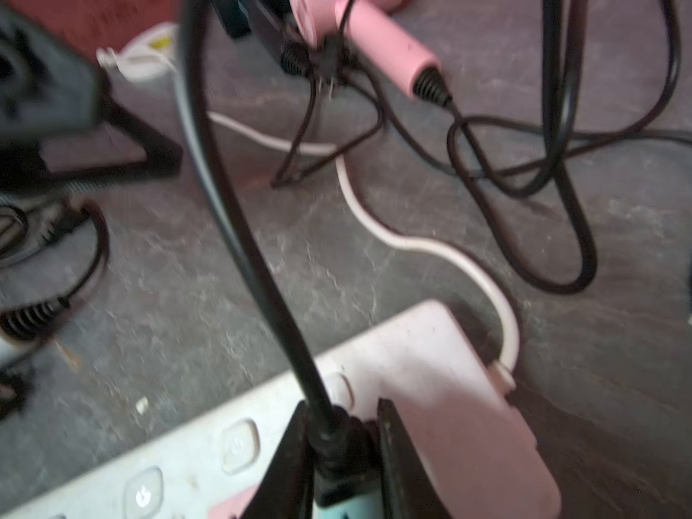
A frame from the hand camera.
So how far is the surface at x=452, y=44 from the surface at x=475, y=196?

180 mm

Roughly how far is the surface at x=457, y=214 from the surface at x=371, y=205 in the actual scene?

57 mm

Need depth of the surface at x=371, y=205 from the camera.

203 mm

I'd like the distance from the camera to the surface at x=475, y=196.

186 mm

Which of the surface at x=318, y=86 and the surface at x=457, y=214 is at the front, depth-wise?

the surface at x=457, y=214

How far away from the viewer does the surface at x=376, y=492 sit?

84 mm

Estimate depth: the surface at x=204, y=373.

171 mm

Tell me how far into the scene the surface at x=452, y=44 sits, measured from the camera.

275 mm

